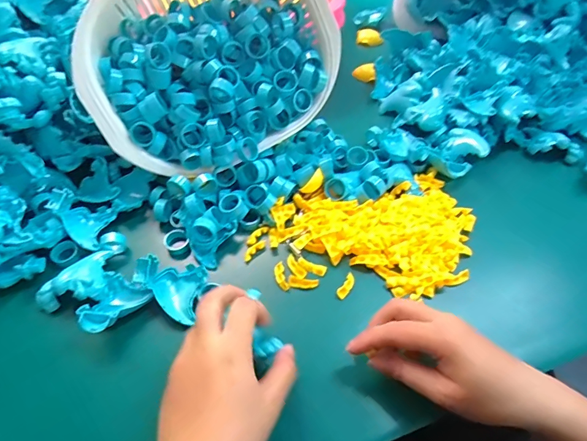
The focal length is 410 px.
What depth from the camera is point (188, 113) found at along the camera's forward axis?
0.427m

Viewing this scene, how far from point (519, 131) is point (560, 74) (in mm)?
113

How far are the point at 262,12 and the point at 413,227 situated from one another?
0.928 ft

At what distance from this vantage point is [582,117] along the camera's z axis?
53.5 cm

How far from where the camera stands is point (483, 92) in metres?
0.541

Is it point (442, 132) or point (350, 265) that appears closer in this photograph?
point (350, 265)

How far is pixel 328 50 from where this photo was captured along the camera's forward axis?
448 mm

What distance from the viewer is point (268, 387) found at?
0.300 m

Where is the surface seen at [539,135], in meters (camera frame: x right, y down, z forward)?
(0.327, -0.113, 0.538)

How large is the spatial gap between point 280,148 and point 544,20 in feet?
1.536

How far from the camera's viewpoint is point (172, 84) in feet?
1.437

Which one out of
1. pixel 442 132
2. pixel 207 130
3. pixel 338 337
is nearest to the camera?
pixel 338 337

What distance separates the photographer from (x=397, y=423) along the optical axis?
0.340 meters

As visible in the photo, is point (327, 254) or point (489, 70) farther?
point (489, 70)

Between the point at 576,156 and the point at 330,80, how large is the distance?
0.336 m

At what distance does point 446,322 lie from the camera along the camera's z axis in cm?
31.8

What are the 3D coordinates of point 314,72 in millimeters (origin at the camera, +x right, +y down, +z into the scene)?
(23, -164, 448)

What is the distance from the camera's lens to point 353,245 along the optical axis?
42.0 centimetres

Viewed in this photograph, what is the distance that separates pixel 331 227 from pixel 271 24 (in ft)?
0.759

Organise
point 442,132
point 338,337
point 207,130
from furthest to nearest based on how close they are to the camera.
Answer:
point 442,132 → point 207,130 → point 338,337

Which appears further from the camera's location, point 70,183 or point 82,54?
point 70,183

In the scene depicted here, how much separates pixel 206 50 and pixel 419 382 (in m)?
0.384

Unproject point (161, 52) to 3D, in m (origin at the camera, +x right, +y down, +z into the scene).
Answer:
(-0.138, -0.176, 0.425)
